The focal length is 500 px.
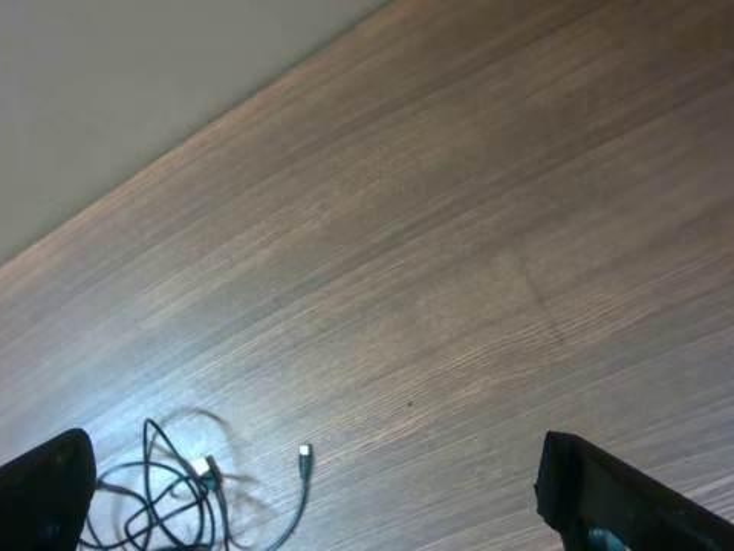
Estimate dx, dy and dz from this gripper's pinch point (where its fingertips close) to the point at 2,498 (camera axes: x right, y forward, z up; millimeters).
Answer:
(-42, -31, 4)

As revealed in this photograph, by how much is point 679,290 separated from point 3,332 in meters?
0.691

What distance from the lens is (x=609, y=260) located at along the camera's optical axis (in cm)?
42.1

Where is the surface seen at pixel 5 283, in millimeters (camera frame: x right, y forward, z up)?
(-441, 565, -10)

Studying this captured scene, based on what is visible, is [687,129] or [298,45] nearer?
[687,129]

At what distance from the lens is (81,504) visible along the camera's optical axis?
8.5 centimetres

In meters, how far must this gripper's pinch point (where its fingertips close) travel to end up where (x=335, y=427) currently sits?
0.361

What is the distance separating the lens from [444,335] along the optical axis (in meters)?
0.437

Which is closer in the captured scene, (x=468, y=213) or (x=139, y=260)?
(x=468, y=213)

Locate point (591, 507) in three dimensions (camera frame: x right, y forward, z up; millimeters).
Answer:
(36, 84, -38)

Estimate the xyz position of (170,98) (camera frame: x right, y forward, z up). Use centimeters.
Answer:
(-20.2, 49.2, 18.2)

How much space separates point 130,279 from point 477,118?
1.297ft

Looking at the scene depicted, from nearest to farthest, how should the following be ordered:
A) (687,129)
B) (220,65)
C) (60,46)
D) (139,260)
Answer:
(60,46), (687,129), (220,65), (139,260)

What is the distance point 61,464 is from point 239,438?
40.6cm

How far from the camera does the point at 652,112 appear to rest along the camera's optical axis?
438mm

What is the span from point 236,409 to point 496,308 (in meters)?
0.256

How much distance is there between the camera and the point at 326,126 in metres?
0.507

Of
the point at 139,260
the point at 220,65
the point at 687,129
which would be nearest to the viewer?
the point at 687,129

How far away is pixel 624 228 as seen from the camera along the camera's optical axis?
42.3 centimetres

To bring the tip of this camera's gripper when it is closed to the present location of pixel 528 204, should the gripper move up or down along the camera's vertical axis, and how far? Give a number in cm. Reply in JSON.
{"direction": "up", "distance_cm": 9.7}

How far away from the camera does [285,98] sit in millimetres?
526

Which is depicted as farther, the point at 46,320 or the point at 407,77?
the point at 46,320

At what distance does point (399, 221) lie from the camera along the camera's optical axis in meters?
0.468

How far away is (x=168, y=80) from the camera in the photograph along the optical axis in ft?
1.552

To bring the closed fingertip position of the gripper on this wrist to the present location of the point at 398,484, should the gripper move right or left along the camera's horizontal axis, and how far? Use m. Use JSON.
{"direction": "right", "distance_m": 0.034}

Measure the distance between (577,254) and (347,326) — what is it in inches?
8.07

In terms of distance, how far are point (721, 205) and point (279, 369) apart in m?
0.392
